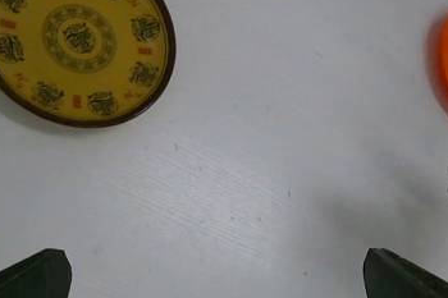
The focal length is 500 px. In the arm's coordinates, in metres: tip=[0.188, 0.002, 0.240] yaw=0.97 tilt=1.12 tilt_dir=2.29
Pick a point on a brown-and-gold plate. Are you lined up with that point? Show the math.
Brown-and-gold plate: pixel (71, 31)
Spot straight below the gripper: (77, 277)
Gap right in the image ≈ -0.013 m
Gap up in the image ≈ 0.182 m
Image right, in the arm's axes = (cos(yaw), sin(yaw)) = (cos(0.97), sin(0.97)) = (0.565, 0.825)
Image up, in the arm's axes = (-sin(yaw), cos(yaw)) = (-0.825, 0.565)
Move = gap right × image right + gap up × image up = -0.013 × (0.565, 0.825) + 0.182 × (-0.825, 0.565) = (-0.157, 0.092) m
Goal = tip + move = (0.188, 0.002) + (-0.157, 0.092) = (0.031, 0.094) m
Length of the move = √((-0.157)² + 0.092²) = 0.182 m
Lined up (within 0.02 m)? 0.182 ≥ 0.02, so no
